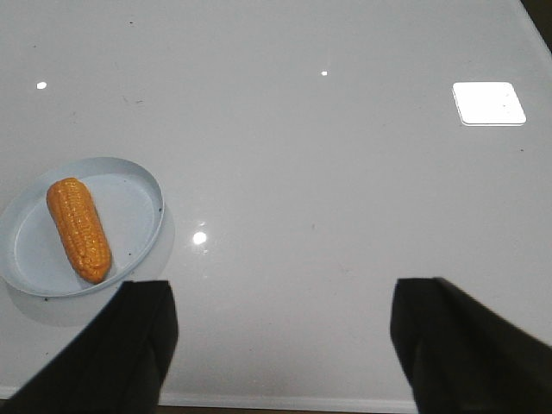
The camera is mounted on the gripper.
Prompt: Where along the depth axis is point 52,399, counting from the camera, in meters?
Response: Roughly 0.072 meters.

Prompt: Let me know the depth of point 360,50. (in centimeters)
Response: About 66.9 centimeters from the camera.

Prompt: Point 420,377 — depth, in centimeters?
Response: Looks like 8.9 centimeters.

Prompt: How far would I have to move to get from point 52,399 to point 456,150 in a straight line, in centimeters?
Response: Estimated: 53.8 centimeters.

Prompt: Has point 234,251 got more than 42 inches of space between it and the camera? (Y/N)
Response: N

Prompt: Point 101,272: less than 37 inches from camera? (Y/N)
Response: Y

